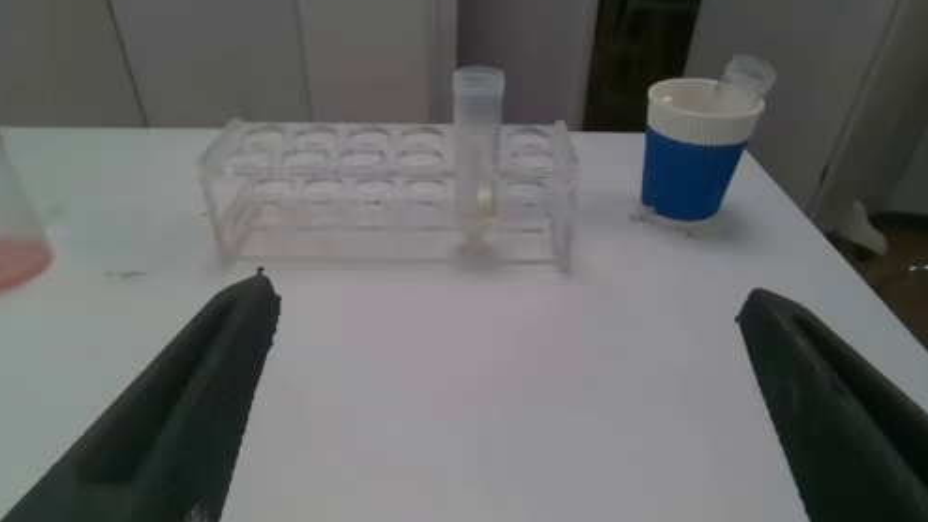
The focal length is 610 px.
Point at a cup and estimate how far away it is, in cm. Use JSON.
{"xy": [697, 126], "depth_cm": 40.2}
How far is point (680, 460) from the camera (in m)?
0.291
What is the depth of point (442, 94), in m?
1.102
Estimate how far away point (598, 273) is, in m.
0.412
